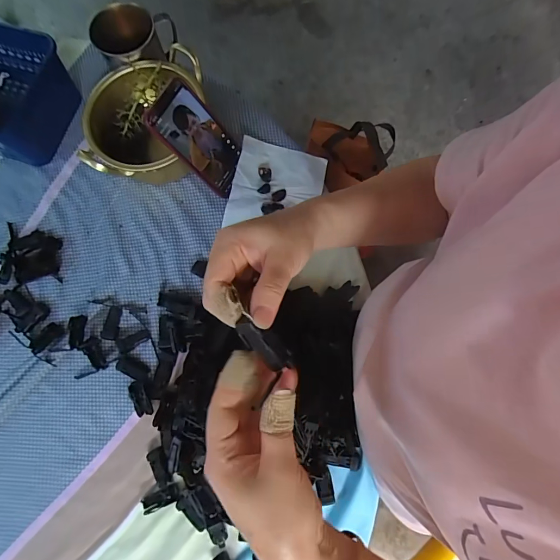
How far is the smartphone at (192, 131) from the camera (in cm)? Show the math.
Opposite edges: (157, 98), (234, 174)
True size parallel to the image plane ≈ 14.7 cm
Size in the image = √((234 - 157)² + (174 - 98)²) = 108 px
Focal length ≈ 360 px
Distance from the camera = focal length · true size / size in the image = 360 · 14.7 / 108 = 49.0 cm
